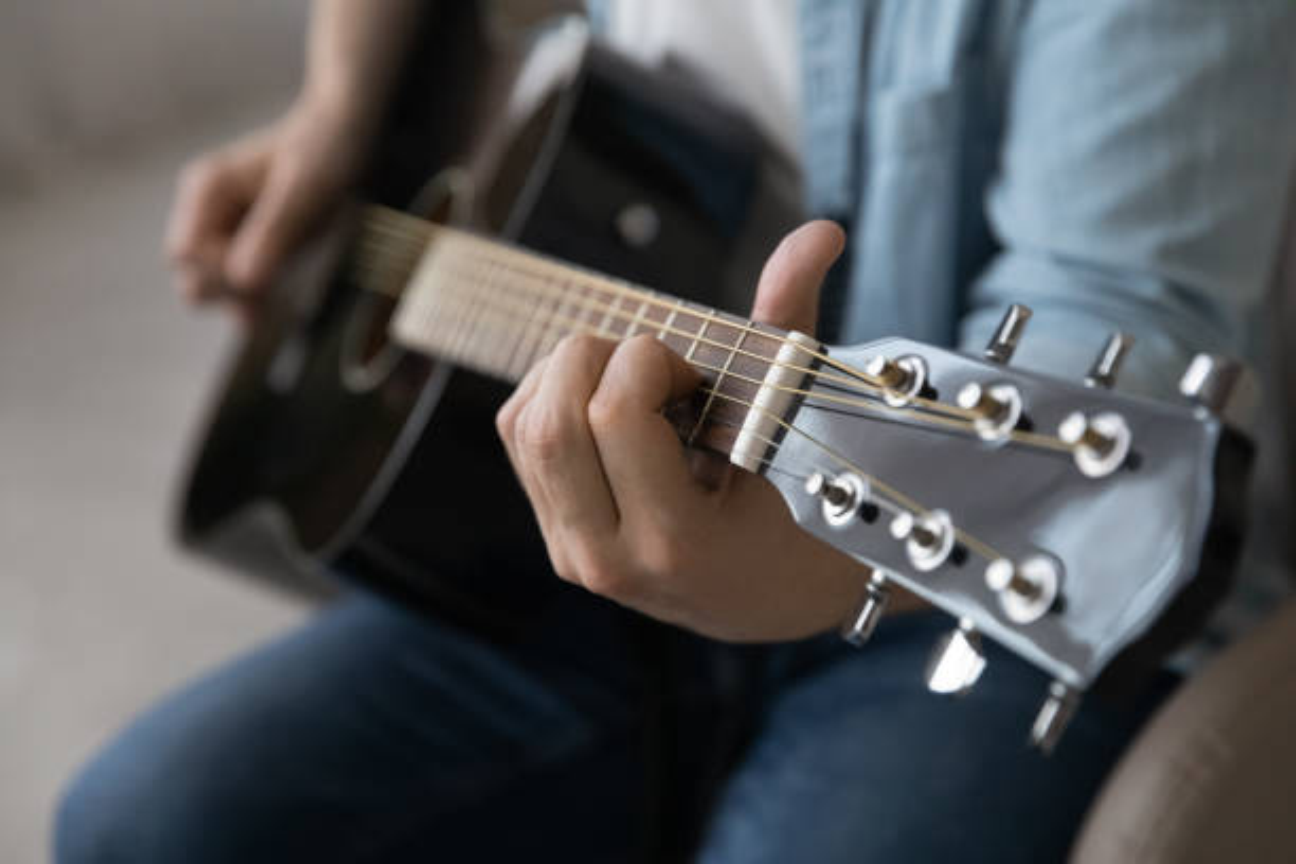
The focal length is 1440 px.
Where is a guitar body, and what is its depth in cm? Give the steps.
Pixel: (422, 420)
Edges: (261, 572), (668, 77)
Size in the image = √((668 − 261)² + (572 − 77)²) = 641 px
Actual size ≈ 28.9 cm
Distance = focal length × actual size ÷ size in the image = 1440 × 28.9 ÷ 641 = 64.9 cm
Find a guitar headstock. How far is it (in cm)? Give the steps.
Pixel: (1013, 498)
Edges: (780, 443), (1225, 574)
Size in the image = √((1225 − 780)² + (574 − 443)²) = 464 px
Actual size ≈ 11.5 cm
Distance = focal length × actual size ÷ size in the image = 1440 × 11.5 ÷ 464 = 35.7 cm
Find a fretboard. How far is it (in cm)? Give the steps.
Pixel: (549, 308)
Edges: (367, 257), (765, 375)
Size in the image = √((765 − 367)² + (375 − 257)²) = 415 px
Actual size ≈ 14.8 cm
Distance = focal length × actual size ÷ size in the image = 1440 × 14.8 ÷ 415 = 51.4 cm
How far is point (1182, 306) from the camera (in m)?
0.50
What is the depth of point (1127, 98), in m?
0.49
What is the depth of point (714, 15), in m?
0.64
